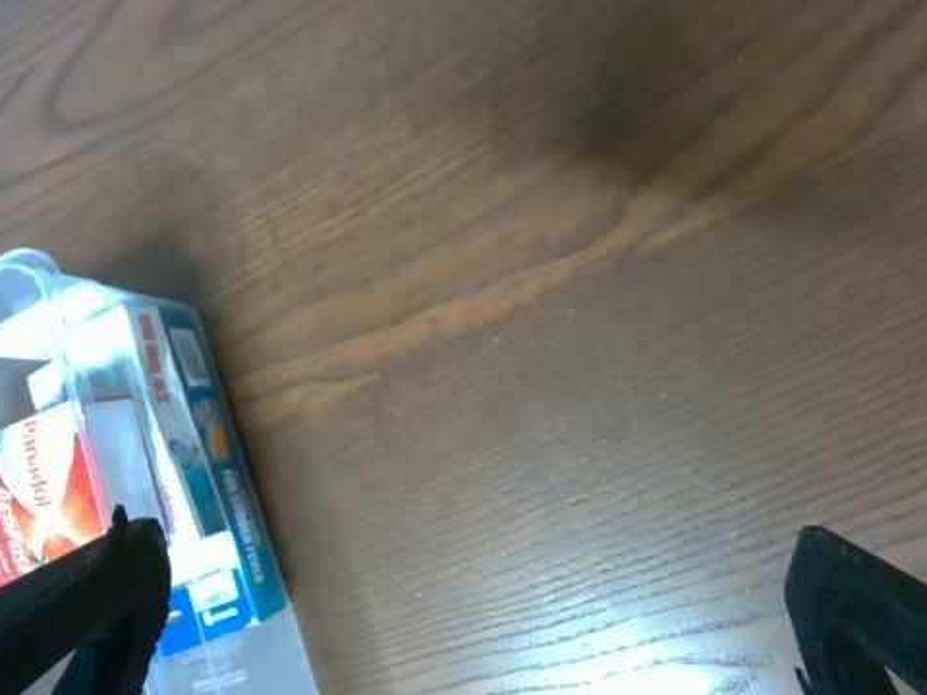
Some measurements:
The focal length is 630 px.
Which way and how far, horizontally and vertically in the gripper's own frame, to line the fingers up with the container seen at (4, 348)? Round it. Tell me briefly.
You'd move 25 centimeters to the left and 6 centimeters down.

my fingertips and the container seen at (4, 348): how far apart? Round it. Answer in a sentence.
The Euclidean distance from the gripper fingertips to the container is 34 centimeters.

